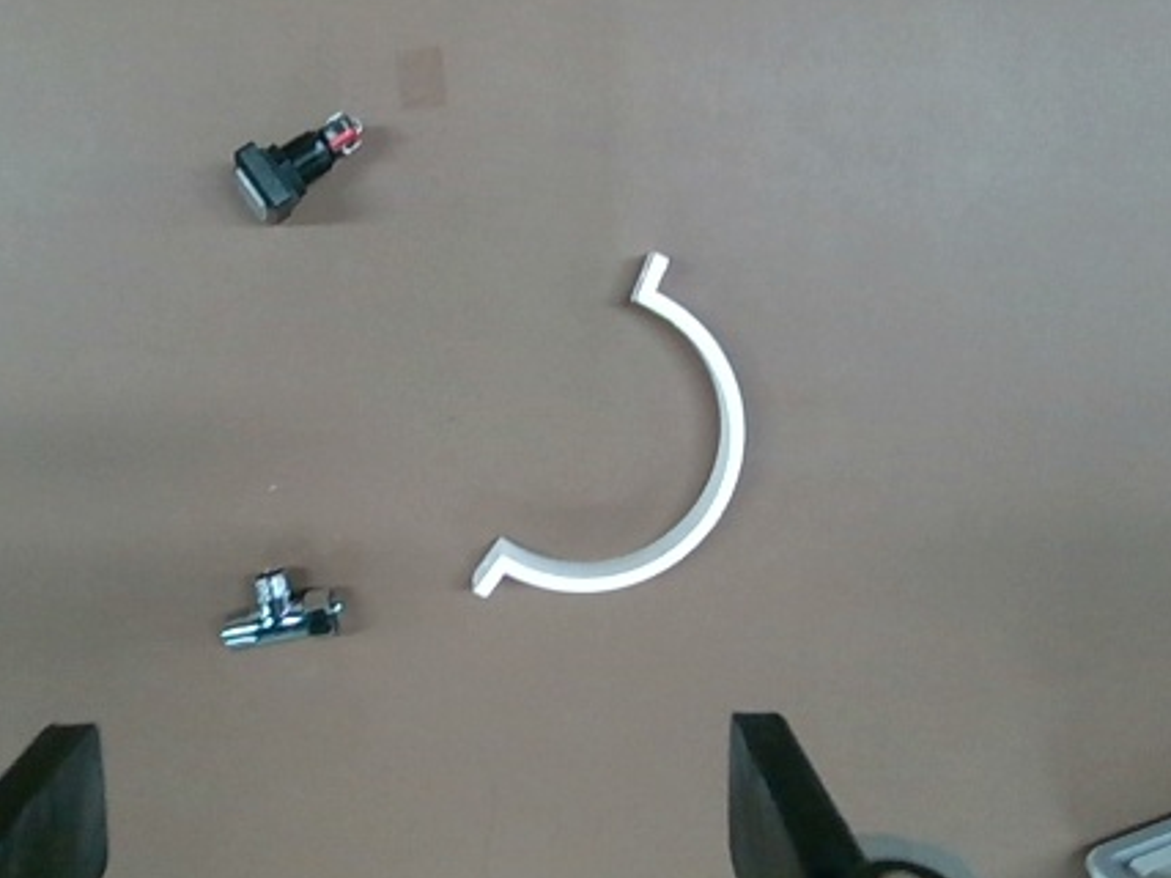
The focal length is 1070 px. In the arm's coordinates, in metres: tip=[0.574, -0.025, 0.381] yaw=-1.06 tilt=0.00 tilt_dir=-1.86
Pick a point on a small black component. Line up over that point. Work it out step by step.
Small black component: at (275, 176)
Where the gripper would land: (467, 393)
Error right in the image ≈ -0.087 m
Error up in the image ≈ 0.111 m
Image right, in the arm's axes = (cos(yaw), sin(yaw)) = (cos(-1.06), sin(-1.06)) = (0.489, -0.872)
Image up, in the arm's axes = (-sin(yaw), cos(yaw)) = (0.872, 0.489)
Move = error right × image right + error up × image up = -0.087 × (0.489, -0.872) + 0.111 × (0.872, 0.489) = (0.054, 0.130) m
Target = tip + move = (0.574, -0.025) + (0.054, 0.130) = (0.628, 0.105) m
Distance to move = √(0.054² + 0.130²) = 0.141 m
Lined up before moving (within 0.02 m)? 0.141 ≥ 0.02, so no
